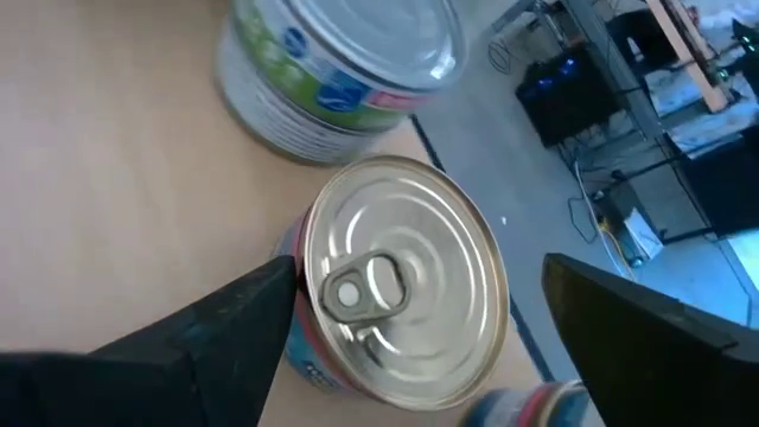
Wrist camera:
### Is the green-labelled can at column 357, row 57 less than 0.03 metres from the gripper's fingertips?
no

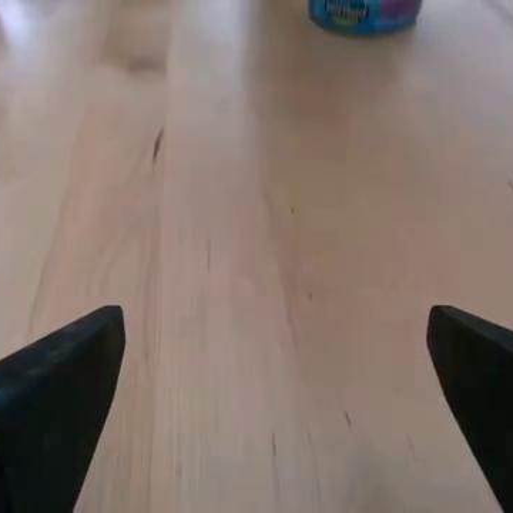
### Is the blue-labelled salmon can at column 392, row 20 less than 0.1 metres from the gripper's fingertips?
no

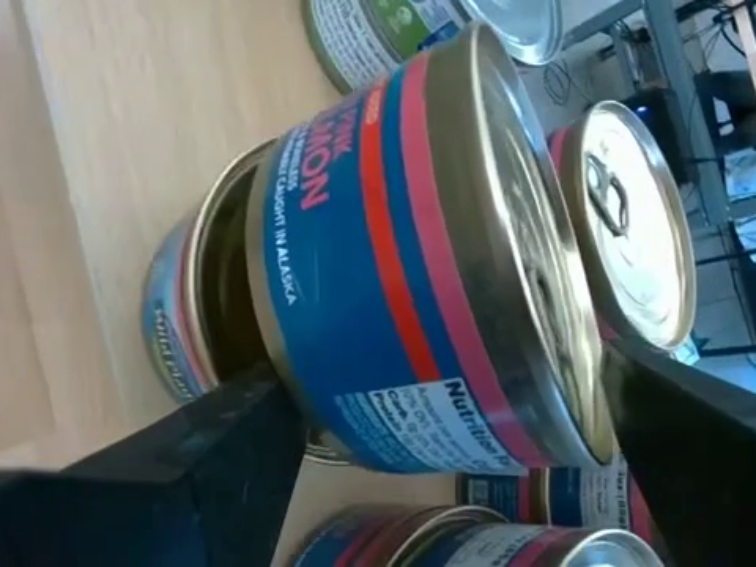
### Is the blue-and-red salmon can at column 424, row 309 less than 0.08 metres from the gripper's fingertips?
yes

